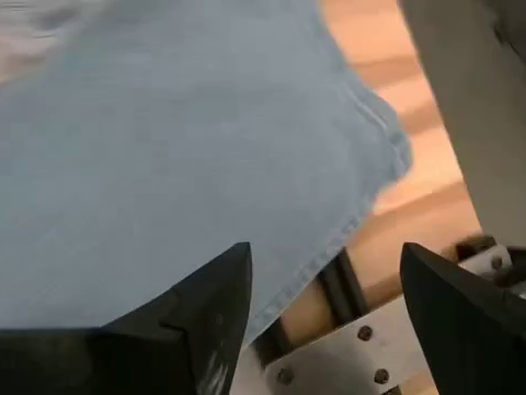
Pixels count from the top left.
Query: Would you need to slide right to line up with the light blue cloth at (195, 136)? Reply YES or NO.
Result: NO
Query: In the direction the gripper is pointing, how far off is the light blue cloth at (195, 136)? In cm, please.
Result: 12.8 cm
